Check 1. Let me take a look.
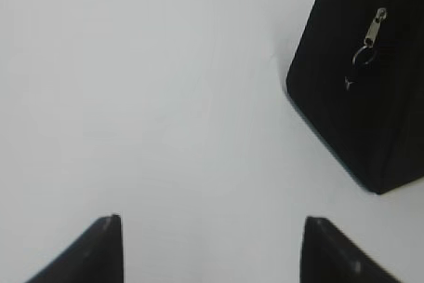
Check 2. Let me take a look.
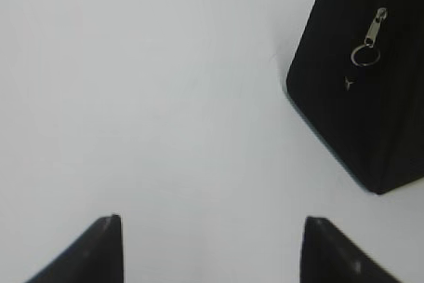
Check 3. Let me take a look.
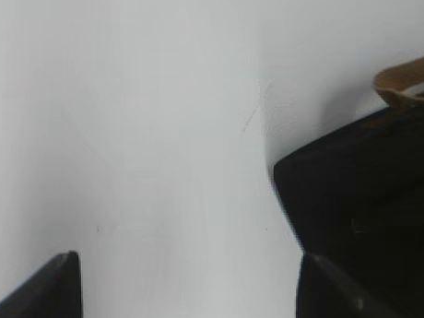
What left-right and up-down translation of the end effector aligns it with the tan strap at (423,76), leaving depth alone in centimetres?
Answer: Right by 20.0 cm and up by 0.6 cm.
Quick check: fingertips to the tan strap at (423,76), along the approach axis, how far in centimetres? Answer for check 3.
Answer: Roughly 28.4 cm.
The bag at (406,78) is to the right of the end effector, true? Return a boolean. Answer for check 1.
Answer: True
